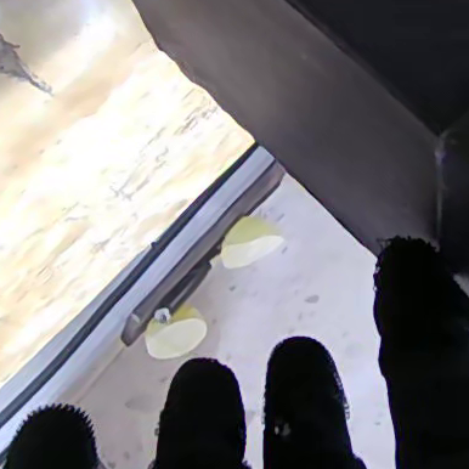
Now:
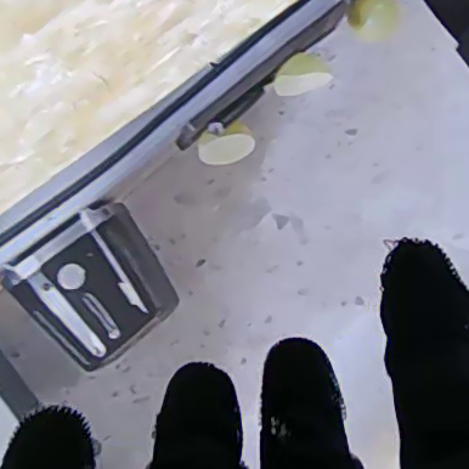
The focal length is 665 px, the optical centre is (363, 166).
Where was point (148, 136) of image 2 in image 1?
[89, 336]
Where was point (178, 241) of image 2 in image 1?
[133, 454]
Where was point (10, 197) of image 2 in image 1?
out of view
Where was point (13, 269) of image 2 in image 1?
out of view
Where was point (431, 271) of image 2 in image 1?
on the gripper
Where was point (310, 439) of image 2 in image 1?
on the gripper
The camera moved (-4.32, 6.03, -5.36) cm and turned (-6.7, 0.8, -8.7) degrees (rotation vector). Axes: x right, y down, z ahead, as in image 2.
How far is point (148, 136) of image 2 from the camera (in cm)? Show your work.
In image 1: (89, 336)
Lens distortion: small
Without the rotation = (89, 336) rotated by (6.7, -0.8, 8.7) degrees = (67, 213)
Parallax in x = 67 - 148 = -81 px
Pixels from centre = 67 - 363 = -296 px
Depth = (focal length × move right - pixels from centre × move ahead) / parallax = (665 × (-4.32) - (-296) × (-5.36)) / (-81) = (-2872.8 - 1586.56) / (-81) = -4459.36 / (-81) = 55.1 cm
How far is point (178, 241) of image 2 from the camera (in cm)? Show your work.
In image 1: (133, 454)
Lens distortion: small
Without the rotation = (133, 454) rotated by (6.7, -0.8, 8.7) degrees = (98, 330)
Parallax in y = 330 - 241 = 89 px
Pixels from centre = 330 - 166 = 164 px
Depth = (focal length × move down - pixels from centre × move ahead) / parallax = (665 × 6.03 - 164 × (-5.36)) / 89 = (4009.95 - (-879.04)) / 89 = 4888.99 / 89 = 54.9 cm
